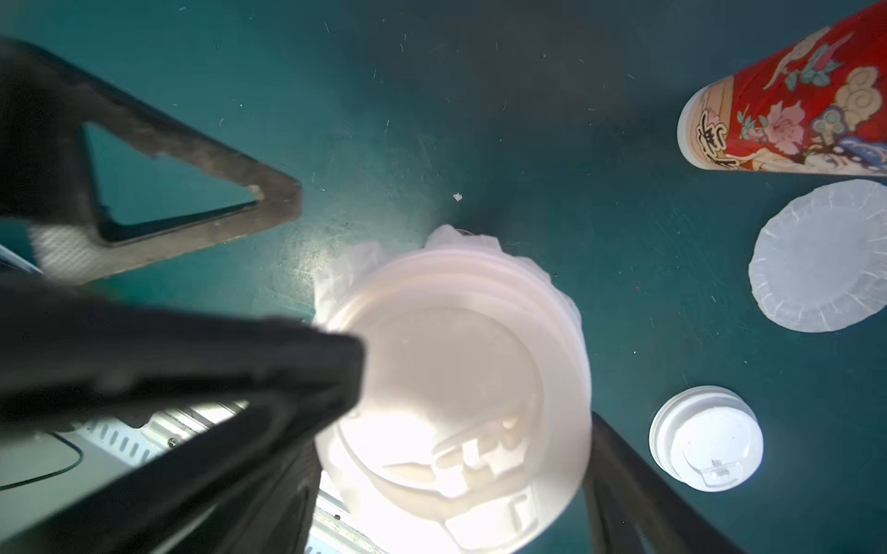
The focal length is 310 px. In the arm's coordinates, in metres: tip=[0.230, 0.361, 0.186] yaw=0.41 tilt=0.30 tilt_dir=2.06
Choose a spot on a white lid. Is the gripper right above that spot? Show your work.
White lid: at (707, 439)
Spot straight below the gripper: (444, 442)
Gap right in the picture: about 0.230 m
Gap up in the picture: about -0.122 m
Picture right, in the arm's axes = (cos(yaw), sin(yaw)) = (cos(0.41), sin(0.41)) = (0.917, 0.399)
Picture up, in the arm's axes = (-sin(yaw), cos(yaw)) = (-0.399, 0.917)
Move = gap right * picture right + gap up * picture up = 0.230 * (0.917, 0.399) + (-0.122) * (-0.399, 0.917) = (0.260, -0.020) m
New position = tip + move = (0.230, 0.361) + (0.260, -0.020) = (0.490, 0.341) m
Length of the move = sqrt(0.260^2 + (-0.020)^2) = 0.261 m
Lined up (within 0.02 m)? 0.261 >= 0.02, so no
